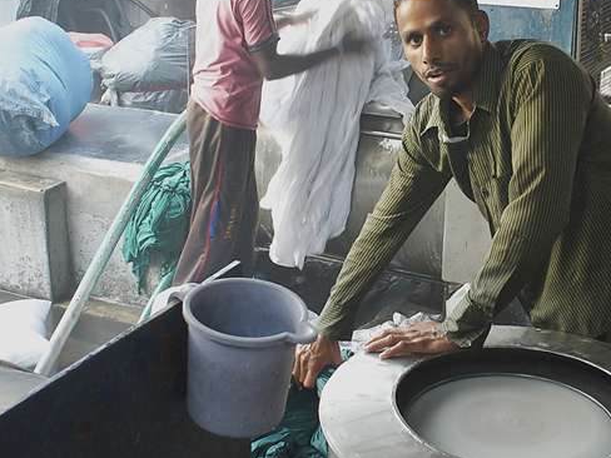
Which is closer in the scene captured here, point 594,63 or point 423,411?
point 423,411

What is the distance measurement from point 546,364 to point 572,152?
55cm

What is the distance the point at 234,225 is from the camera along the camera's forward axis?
15.0 feet

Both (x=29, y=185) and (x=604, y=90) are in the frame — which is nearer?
(x=604, y=90)

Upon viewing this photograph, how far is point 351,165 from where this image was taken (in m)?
4.48

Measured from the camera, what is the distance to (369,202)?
4516mm

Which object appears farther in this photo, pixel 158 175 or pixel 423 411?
pixel 158 175

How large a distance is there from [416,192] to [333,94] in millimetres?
2053

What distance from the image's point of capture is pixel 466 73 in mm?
2125

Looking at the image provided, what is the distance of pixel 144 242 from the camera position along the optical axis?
4.98m

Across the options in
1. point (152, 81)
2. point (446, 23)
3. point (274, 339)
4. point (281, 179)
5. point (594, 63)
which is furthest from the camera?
point (152, 81)

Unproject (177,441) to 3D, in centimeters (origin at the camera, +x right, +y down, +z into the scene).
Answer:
(-23, 39, 170)

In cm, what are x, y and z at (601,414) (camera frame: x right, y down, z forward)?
(68, 43, 205)

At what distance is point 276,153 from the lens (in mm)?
4742

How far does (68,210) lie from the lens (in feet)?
17.9

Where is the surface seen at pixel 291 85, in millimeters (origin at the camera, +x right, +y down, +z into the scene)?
(-68, -696, 4347)

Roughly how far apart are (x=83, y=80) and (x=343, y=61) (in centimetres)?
233

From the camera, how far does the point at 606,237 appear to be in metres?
2.29

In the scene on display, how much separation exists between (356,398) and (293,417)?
1226 mm

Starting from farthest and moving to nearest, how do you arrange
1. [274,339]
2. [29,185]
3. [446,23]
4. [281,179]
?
[29,185] → [281,179] → [446,23] → [274,339]

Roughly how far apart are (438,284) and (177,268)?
1.43 m

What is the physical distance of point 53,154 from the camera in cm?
562

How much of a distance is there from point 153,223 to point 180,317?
3.32 m
